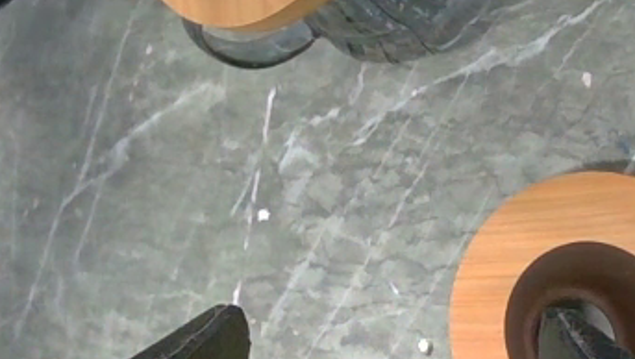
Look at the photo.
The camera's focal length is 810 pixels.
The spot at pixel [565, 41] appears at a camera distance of 30.3 centimeters.
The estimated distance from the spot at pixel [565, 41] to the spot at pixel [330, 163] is 12.6 centimeters.
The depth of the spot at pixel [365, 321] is 36.4 centimeters.
